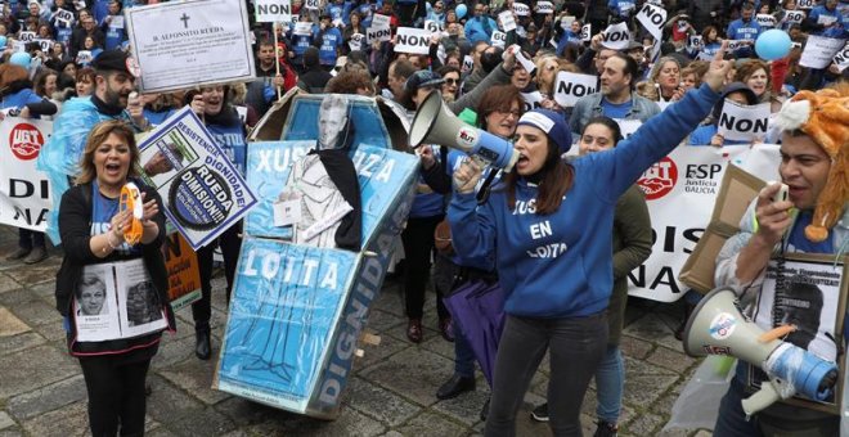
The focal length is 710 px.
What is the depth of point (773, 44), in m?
6.508
